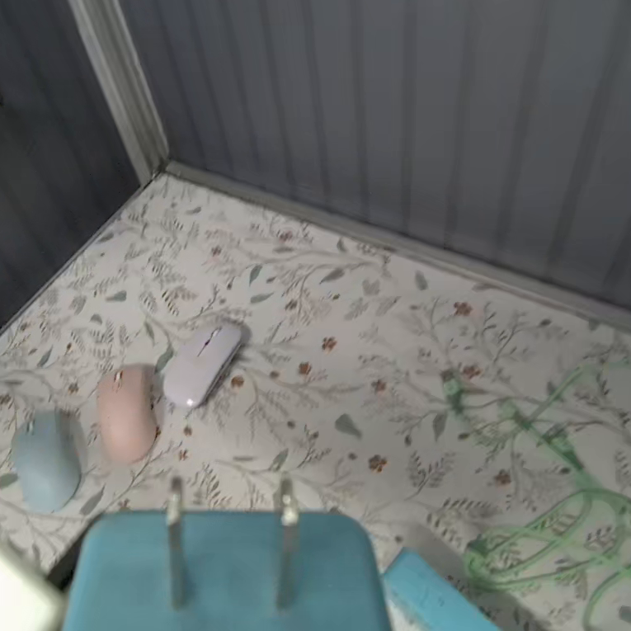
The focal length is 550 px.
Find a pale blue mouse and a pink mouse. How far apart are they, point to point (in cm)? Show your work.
Pale blue mouse: pixel (41, 446), depth ≈ 58.2 cm
Pink mouse: pixel (124, 391), depth ≈ 59.9 cm
Gap in the image plane ≈ 9.8 cm
Depth gap = 59.9 − 58.2 = 1.7 cm
Total distance = √(gap in the image plane² + depth gap²) = √(9.8² + 1.7²) = 9.9 cm
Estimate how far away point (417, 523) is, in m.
0.486
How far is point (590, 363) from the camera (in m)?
0.533
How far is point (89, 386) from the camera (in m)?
0.658
